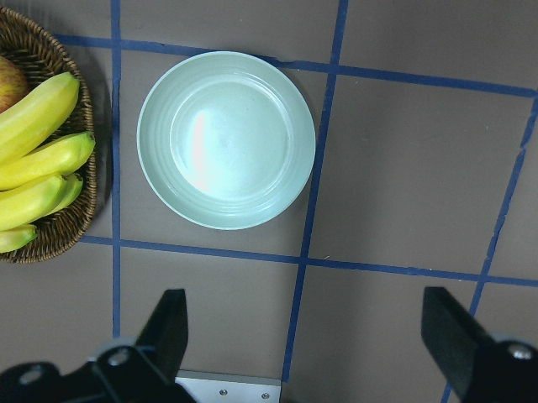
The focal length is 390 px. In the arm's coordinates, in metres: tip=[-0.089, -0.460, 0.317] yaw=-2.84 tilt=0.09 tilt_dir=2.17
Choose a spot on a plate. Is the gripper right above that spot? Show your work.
Plate: at (227, 133)
Spot straight below the gripper: (284, 158)
Gap right in the picture ~ -0.065 m
Gap up in the picture ~ 0.029 m
Picture right, in the arm's axes = (cos(yaw), sin(yaw)) = (cos(-2.84), sin(-2.84)) = (-0.955, -0.297)
Picture up, in the arm's axes = (-sin(yaw), cos(yaw)) = (0.297, -0.955)
Move = gap right * picture right + gap up * picture up = -0.065 * (-0.955, -0.297) + 0.029 * (0.297, -0.955) = (0.071, -0.008) m
Goal = tip + move = (-0.089, -0.460) + (0.071, -0.008) = (-0.018, -0.468) m
Length of the move = sqrt(0.071**2 + (-0.008)**2) = 0.071 m
Lined up (within 0.02 m)? 0.071 >= 0.02, so no
